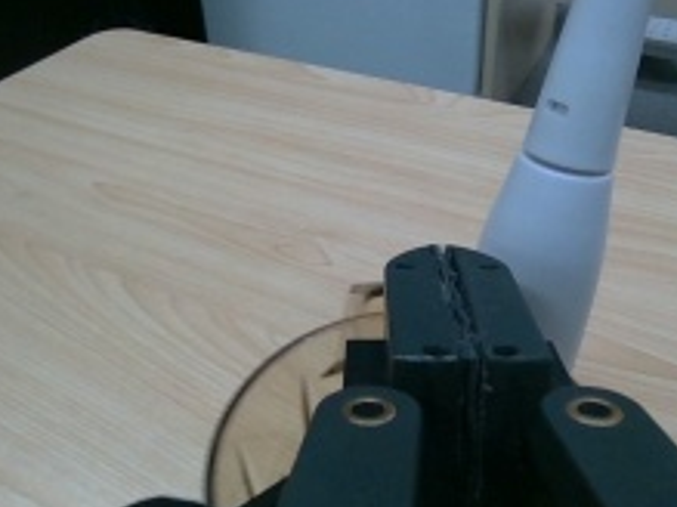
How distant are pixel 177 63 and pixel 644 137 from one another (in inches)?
13.05

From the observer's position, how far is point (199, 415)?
260 millimetres

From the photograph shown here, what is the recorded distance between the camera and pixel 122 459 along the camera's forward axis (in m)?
0.25

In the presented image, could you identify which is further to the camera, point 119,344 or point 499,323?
point 119,344

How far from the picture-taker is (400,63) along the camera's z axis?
1443mm

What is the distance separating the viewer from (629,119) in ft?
4.81

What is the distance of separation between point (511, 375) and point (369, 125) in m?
0.35

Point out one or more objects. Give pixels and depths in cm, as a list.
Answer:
- white handle (573,180): 13.0 cm

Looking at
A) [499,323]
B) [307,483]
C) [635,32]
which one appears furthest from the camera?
[635,32]

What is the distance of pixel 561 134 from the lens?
0.418 feet

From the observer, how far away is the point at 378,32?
141.9 cm

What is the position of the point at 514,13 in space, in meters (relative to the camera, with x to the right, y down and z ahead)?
(0.380, -0.515, 1.423)

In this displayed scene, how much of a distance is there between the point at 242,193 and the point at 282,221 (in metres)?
0.04

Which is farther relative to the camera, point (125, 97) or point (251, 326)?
point (125, 97)

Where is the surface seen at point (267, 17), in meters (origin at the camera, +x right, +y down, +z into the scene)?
(-0.155, -0.524, 1.506)

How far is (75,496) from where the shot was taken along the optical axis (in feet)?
0.78

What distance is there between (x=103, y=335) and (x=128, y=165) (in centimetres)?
13.7

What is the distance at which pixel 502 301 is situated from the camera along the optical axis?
0.317 ft
